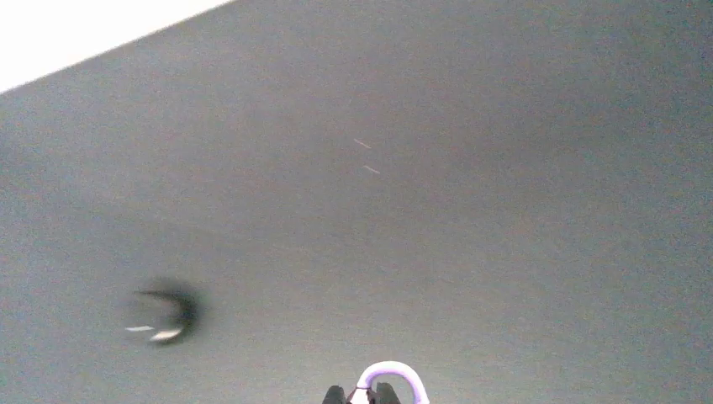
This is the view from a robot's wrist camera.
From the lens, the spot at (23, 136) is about 44.8 centimeters away.
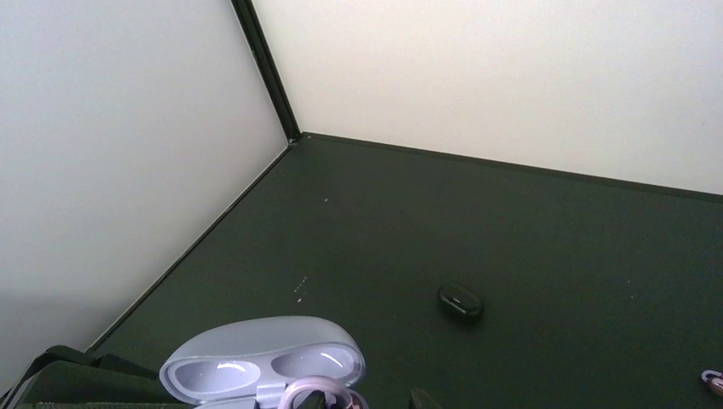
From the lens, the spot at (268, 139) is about 92.4 centimeters away.
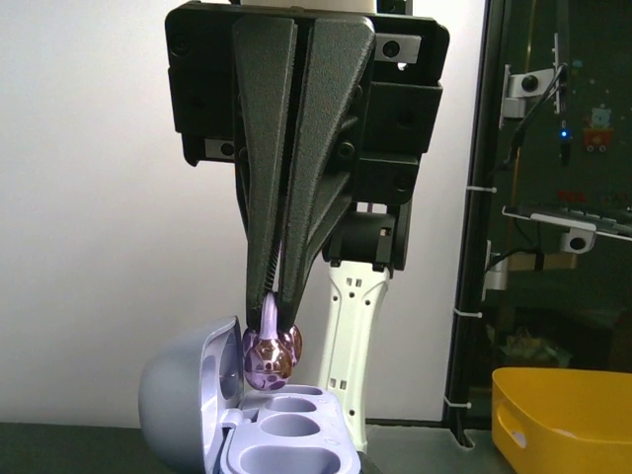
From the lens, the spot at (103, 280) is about 67.5 centimeters away.
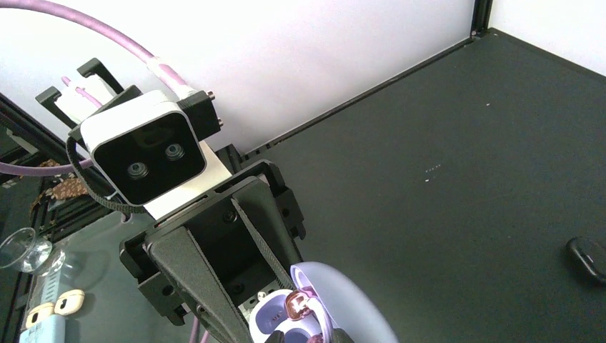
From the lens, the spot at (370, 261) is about 50.5 centimeters away.
